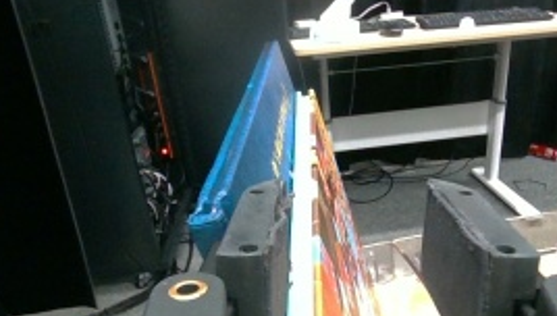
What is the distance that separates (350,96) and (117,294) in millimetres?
1179

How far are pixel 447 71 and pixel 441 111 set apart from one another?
16.8 centimetres

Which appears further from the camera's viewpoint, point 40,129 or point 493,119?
point 493,119

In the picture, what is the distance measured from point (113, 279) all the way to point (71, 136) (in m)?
0.522

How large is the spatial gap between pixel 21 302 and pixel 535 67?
2.228m

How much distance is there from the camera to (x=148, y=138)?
1870 millimetres

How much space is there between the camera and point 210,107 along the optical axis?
181.9 cm

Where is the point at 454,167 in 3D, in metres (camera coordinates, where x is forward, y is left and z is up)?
(2.144, -0.859, -0.045)

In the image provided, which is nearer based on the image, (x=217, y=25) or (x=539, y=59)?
(x=217, y=25)

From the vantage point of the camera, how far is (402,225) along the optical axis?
5.736 feet

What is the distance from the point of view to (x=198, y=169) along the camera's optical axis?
2008 millimetres

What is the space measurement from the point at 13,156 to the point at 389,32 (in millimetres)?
1100

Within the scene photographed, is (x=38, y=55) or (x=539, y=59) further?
(x=539, y=59)

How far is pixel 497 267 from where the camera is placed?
69 millimetres

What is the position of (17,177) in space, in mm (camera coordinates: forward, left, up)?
(1169, 646, -52)

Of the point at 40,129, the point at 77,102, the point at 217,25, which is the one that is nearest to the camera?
the point at 40,129

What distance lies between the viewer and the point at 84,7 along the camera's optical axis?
48.73 inches

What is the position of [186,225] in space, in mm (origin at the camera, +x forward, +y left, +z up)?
(1886, 379, -282)

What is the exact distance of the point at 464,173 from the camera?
2.068 meters

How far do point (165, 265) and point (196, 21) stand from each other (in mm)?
878

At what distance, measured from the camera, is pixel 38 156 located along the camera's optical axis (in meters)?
1.158

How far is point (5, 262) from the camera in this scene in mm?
1248

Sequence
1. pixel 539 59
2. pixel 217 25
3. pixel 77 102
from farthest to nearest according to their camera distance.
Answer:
1. pixel 539 59
2. pixel 217 25
3. pixel 77 102
